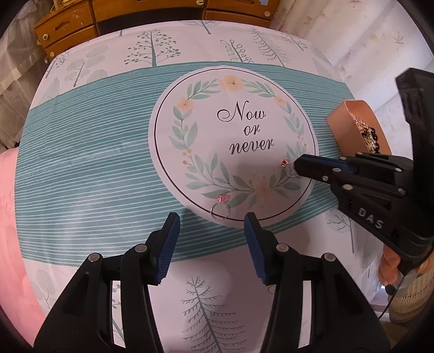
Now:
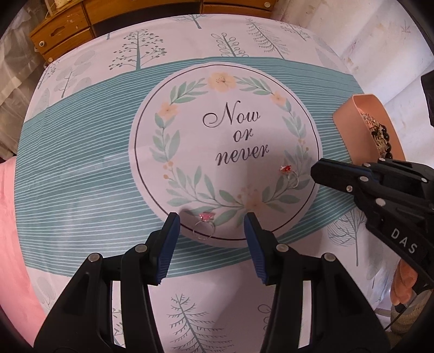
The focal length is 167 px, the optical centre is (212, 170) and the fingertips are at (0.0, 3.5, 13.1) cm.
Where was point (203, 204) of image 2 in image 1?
[219, 188]
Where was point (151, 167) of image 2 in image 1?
[170, 153]
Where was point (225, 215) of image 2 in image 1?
[238, 198]
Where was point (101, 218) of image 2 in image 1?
[116, 202]
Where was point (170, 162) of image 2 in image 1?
[189, 149]
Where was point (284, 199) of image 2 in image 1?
[287, 186]
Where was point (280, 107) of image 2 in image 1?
[282, 108]
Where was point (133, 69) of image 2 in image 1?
[149, 65]
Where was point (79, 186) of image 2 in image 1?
[93, 171]
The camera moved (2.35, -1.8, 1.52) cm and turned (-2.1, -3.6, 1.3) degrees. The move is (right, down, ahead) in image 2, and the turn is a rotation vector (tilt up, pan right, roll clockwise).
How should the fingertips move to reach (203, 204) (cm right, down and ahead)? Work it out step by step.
In image 1: (219, 188)
Lens distortion: small
With the camera's turn undone = (219, 188) rotated by (2.1, 3.6, -1.3) degrees = (230, 182)
Disparity in x = 230 − 203 = 27 px
Pixels from centre = 230 − 212 = 18 px
Depth = (focal length × move right − pixels from centre × move ahead) ÷ disparity = (167 × 2.35 − 18 × 1.52) ÷ 27 = (392.45 − 27.36) ÷ 27 = 365.09 ÷ 27 = 13.5 cm
Right of the camera = (x − centre x) × depth ÷ focal length = (203 − 212) × 13.5 ÷ 167 = -0.7 cm
Down from the camera = (y − centre y) × depth ÷ focal length = (204 − 170) × 13.5 ÷ 167 = 2.7 cm
From the fingertips = (right, down, depth) − fingertips = (-0.7, 2.7, 13.5) − (0.0, 3.5, 13.1) = (-0.7, -0.8, 0.4) cm
Between the fingers? maybe
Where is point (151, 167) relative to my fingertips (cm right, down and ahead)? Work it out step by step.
In image 1: (170, 153)
Lens distortion: too large to triangulate
Estimated depth ≈ 13.9 cm
Right of the camera ≈ -5.4 cm
Down from the camera ≈ -0.3 cm
From the fingertips = (right, down, depth) − fingertips = (-5.4, -0.3, 13.9) − (0.0, 3.5, 13.1) = (-5.4, -3.8, 0.8) cm
Between the fingers? no
